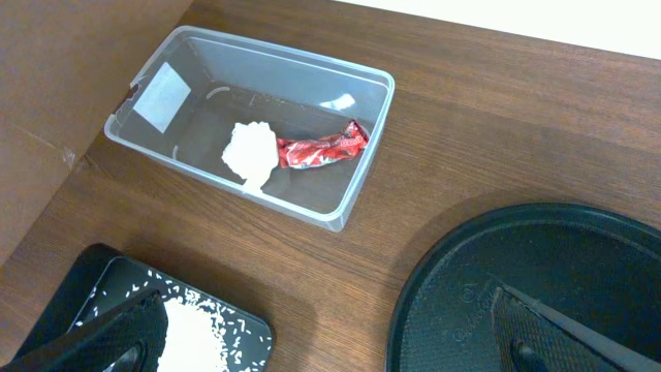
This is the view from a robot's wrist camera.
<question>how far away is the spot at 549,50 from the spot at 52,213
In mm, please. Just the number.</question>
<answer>760</answer>
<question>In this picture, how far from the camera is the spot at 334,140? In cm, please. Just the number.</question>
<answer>44.2</answer>
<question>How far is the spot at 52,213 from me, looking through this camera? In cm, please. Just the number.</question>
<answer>48.2</answer>
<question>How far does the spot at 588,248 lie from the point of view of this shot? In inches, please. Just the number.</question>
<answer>14.4</answer>
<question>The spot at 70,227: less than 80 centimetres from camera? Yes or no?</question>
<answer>yes</answer>
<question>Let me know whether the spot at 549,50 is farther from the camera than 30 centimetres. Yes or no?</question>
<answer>yes</answer>
